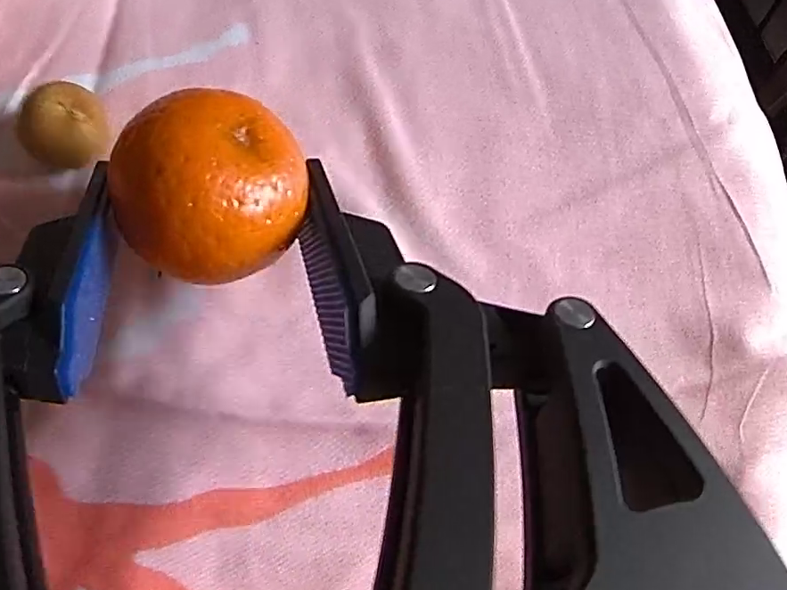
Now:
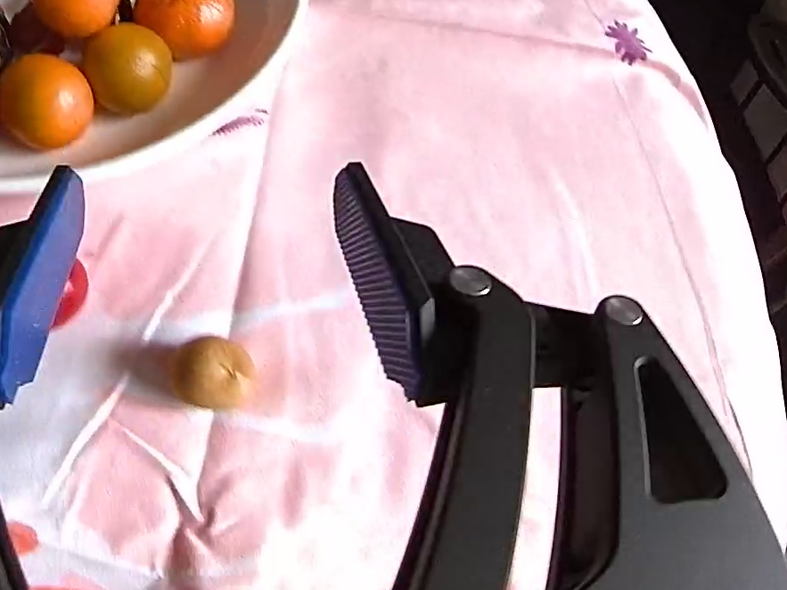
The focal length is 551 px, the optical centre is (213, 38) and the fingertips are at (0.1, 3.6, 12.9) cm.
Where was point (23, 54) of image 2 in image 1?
out of view
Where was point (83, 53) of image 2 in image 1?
out of view
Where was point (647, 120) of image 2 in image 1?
out of view
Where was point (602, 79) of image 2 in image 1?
out of view
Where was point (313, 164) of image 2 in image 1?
out of view
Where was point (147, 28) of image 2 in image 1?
out of view
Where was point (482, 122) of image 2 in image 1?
out of view
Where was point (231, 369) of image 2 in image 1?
[70, 107]
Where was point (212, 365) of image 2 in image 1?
[49, 104]
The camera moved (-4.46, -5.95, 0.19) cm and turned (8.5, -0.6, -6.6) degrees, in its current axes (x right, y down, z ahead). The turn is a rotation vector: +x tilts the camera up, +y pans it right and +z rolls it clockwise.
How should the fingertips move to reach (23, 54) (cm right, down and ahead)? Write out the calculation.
In image 1: out of view, so can't triangulate
Depth: about 22.7 cm
Right of the camera: about -8.2 cm
Down from the camera: about 0.7 cm
Offset = (right, down, depth) - fingertips = (-8.2, 0.7, 22.7) - (0.1, 3.6, 12.9) = (-8.3, -2.9, 9.8) cm
Would the fingertips close on that exact spot? no
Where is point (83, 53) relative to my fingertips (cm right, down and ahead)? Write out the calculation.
In image 1: out of view, so can't triangulate
Depth: about 21.7 cm
Right of the camera = (x - centre x) * depth / focal length = (83 - 213) * 21.7 / 551 = -5.1 cm
Down from the camera = (y - centre y) * depth / focal length = (53 - 38) * 21.7 / 551 = 0.6 cm
Offset = (right, down, depth) - fingertips = (-5.1, 0.6, 21.7) - (0.1, 3.6, 12.9) = (-5.2, -3.0, 8.8) cm
Would the fingertips close on that exact spot? no
